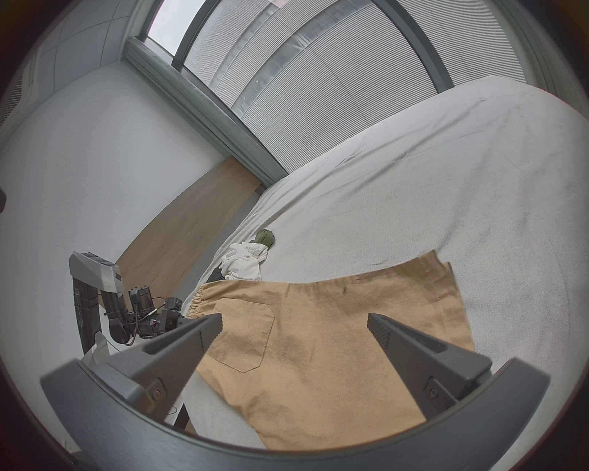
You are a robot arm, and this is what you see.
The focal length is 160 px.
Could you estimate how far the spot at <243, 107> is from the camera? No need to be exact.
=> Around 1.07 metres
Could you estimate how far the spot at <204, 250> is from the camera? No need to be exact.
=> Around 0.97 metres
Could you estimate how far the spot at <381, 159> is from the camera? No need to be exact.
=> Around 0.41 metres
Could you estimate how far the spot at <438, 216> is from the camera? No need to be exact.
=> Around 0.19 metres
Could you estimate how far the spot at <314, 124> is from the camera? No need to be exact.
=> Around 1.01 metres
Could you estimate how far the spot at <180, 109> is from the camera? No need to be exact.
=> Around 1.00 metres
